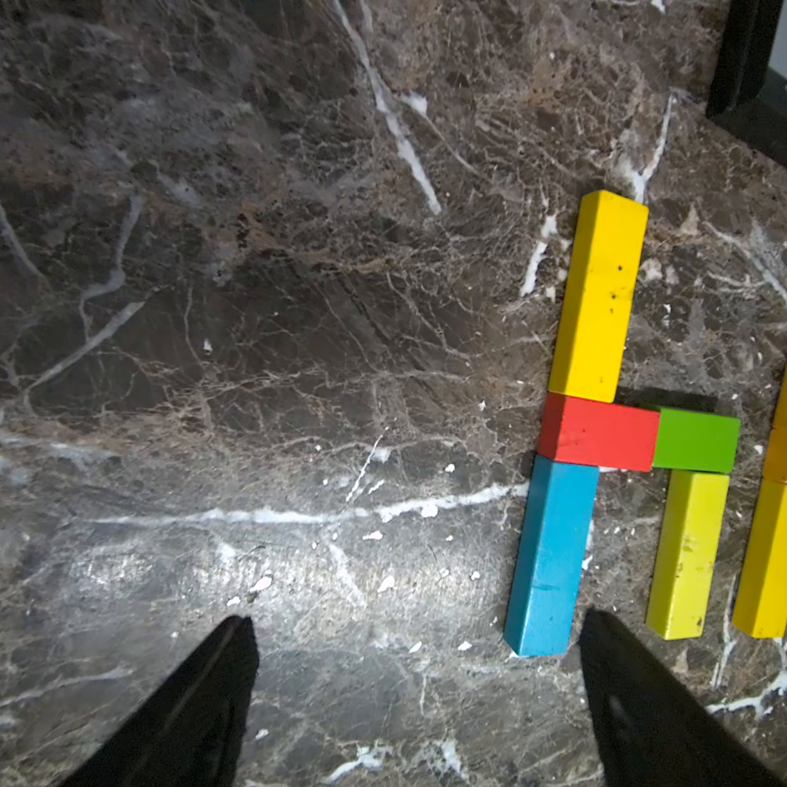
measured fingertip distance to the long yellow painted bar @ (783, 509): 11 in
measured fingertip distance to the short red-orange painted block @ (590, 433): 6 in
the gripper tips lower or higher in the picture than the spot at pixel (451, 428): lower
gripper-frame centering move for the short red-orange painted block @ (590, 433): right: 3 in, then down: 1 in
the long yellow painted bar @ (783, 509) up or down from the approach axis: down
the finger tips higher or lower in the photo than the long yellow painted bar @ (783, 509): lower
